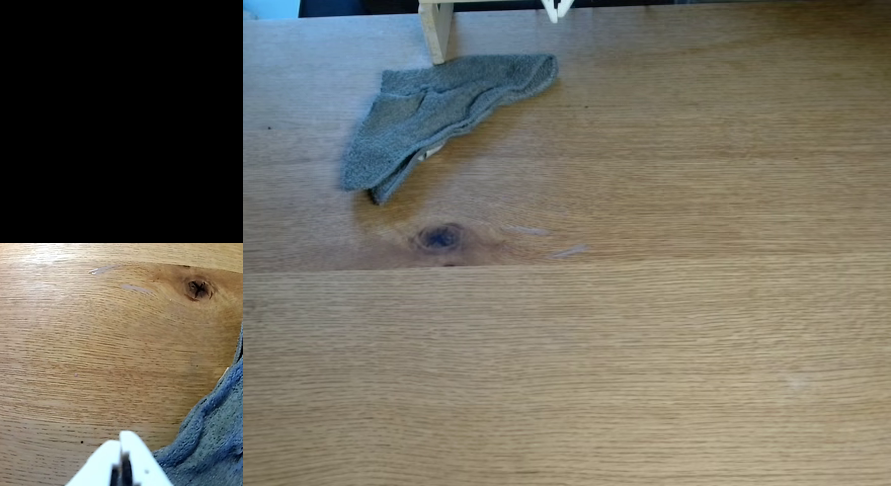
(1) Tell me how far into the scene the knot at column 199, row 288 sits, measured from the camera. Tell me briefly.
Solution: 17.2 centimeters, roughly.
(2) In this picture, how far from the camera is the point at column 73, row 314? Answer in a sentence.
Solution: It's about 15.3 centimeters away.
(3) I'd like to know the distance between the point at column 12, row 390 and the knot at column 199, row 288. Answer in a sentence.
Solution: The distance is about 15.9 centimeters.
